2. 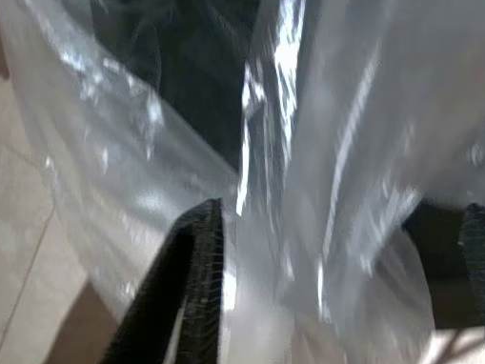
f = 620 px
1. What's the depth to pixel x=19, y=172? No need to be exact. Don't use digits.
Six hundred forty-nine millimetres.
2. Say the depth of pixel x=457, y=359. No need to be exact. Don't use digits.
Four hundred thirty-four millimetres.
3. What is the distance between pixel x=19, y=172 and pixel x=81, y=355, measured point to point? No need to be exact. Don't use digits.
One hundred ninety-four millimetres.
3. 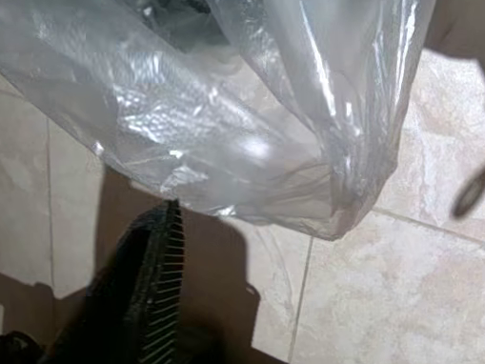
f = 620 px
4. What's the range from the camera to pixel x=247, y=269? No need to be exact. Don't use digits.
Five hundred ninety-two millimetres.
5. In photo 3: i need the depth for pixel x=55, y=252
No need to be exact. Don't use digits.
Seven hundred nineteen millimetres.
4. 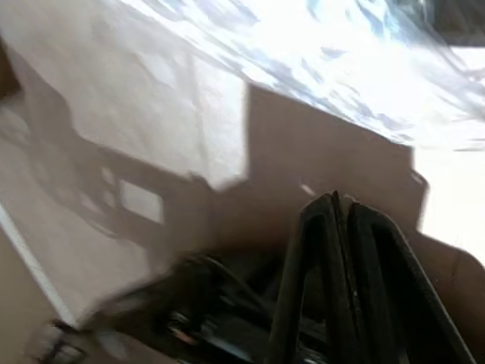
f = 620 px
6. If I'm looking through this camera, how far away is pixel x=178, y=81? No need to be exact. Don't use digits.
Six hundred seventy-seven millimetres.
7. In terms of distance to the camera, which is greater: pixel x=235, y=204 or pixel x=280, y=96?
Pixel x=235, y=204.
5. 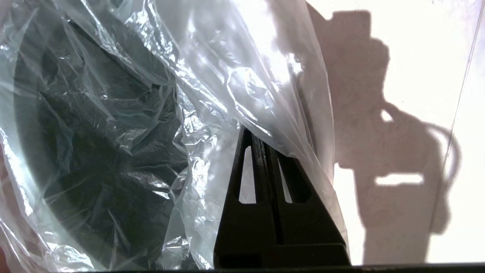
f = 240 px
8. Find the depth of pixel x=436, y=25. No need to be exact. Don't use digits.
Two hundred ninety-six millimetres.
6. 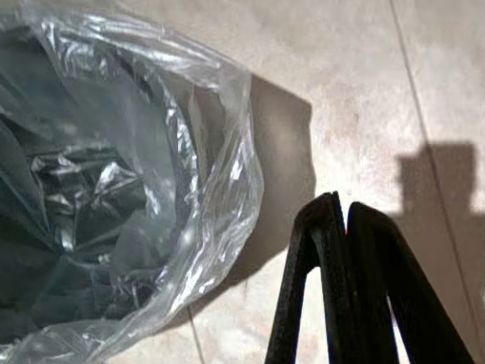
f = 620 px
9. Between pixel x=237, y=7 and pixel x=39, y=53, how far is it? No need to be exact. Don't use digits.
Two hundred eighty-one millimetres.
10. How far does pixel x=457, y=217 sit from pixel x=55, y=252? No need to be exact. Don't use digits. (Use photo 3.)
Four hundred fifty-six millimetres.
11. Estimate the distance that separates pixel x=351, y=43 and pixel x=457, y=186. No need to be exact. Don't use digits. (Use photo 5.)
Two hundred forty-eight millimetres.
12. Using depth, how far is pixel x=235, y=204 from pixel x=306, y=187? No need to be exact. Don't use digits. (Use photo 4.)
One hundred eighteen millimetres.
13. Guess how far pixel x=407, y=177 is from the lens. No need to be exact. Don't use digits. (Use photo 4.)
Five hundred sixty-nine millimetres.
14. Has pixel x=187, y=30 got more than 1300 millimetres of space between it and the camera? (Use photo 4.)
Nope.
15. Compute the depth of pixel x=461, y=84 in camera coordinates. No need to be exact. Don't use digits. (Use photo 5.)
Three hundred three millimetres.
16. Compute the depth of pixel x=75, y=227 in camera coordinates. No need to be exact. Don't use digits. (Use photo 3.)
Six hundred ninety-one millimetres.
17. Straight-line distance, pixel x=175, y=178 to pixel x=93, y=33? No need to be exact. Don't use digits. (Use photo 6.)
One hundred seven millimetres.
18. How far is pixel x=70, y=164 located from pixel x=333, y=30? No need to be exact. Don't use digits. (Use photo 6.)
Three hundred two millimetres.
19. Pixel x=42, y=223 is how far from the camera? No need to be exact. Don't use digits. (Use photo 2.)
Six hundred thirty-six millimetres.
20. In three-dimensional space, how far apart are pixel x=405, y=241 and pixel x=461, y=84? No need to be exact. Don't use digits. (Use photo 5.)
Two hundred forty-six millimetres.
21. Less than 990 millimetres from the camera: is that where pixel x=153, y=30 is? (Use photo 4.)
Yep.
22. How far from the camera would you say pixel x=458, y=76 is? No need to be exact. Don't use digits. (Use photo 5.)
Three hundred two millimetres.
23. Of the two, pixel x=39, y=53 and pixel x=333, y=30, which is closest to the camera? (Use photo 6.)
Pixel x=39, y=53.
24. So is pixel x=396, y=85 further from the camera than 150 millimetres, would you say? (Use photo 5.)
Yep.
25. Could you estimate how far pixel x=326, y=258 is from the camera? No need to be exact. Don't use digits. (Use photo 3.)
Five hundred forty-four millimetres.
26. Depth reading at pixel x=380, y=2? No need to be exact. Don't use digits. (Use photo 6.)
Six hundred forty-eight millimetres.
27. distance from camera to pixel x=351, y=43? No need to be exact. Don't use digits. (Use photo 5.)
Three hundred thirty-seven millimetres.
